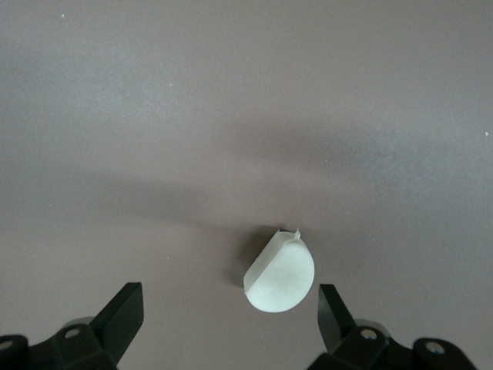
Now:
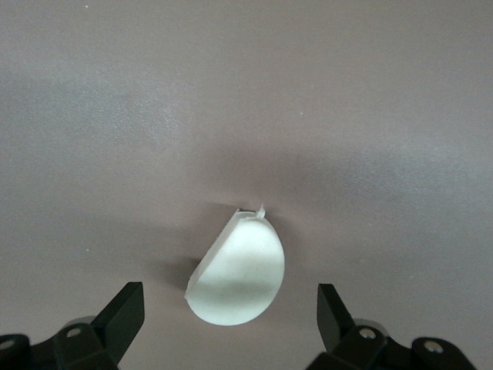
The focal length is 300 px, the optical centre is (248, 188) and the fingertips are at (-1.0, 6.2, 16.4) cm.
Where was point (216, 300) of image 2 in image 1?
[267, 295]
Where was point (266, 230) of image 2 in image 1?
[302, 248]
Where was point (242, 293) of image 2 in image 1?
[285, 291]
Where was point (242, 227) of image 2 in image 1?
[285, 248]
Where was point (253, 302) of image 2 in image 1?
[292, 297]
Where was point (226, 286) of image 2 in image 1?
[273, 287]
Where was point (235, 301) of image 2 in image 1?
[280, 296]
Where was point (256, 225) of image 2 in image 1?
[294, 246]
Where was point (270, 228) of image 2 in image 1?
[304, 247]
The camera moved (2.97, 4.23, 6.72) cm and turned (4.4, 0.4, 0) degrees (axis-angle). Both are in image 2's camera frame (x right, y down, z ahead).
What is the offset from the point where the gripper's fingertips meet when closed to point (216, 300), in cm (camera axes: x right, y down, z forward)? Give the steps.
Match in image 1: (267, 295)
Lens distortion: small
Corrected for the turn = (267, 295) rotated by (-4.4, -0.4, 0) degrees = (265, 322)
Disparity in x = 265 − 216 = 49 px
Pixels from centre = 265 − 248 = 17 px
Depth = (focal length × move right − pixels from centre × move ahead) / disparity = (300 × 2.97 − 17 × 6.72) / 49 = (891 − 114.24) / 49 = 776.76 / 49 = 15.9 cm
Right of the camera = (x − centre x) × depth / focal length = (216 − 248) × 15.9 / 300 = -1.7 cm
Down from the camera = (y − centre y) × depth / focal length = (300 − 188) × 15.9 / 300 = 5.9 cm
From the fingertips = (right, down, depth) − fingertips = (-1.7, 5.9, 15.9) − (-1.0, 6.2, 16.4) = (-0.7, -0.3, -0.5) cm
Is that point where the fingertips would close? yes
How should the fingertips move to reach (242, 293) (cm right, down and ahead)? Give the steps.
Match in image 1: (285, 291)
Lens distortion: small
Corrected for the turn = (285, 291) rotated by (-4.4, -0.4, 0) degrees = (284, 317)
Disparity in x = 284 − 242 = 42 px
Pixels from centre = 284 − 248 = 36 px
Depth = (focal length × move right − pixels from centre × move ahead) / disparity = (300 × 2.97 − 36 × 6.72) / 42 = (891 − 241.92) / 42 = 649.08 / 42 = 15.5 cm
Right of the camera = (x − centre x) × depth / focal length = (242 − 248) × 15.5 / 300 = -0.3 cm
Down from the camera = (y − centre y) × depth / focal length = (293 − 188) × 15.5 / 300 = 5.4 cm
From the fingertips = (right, down, depth) − fingertips = (-0.3, 5.4, 15.5) − (-1.0, 6.2, 16.4) = (0.7, -0.8, -0.9) cm
Is that point where the fingertips would close? yes
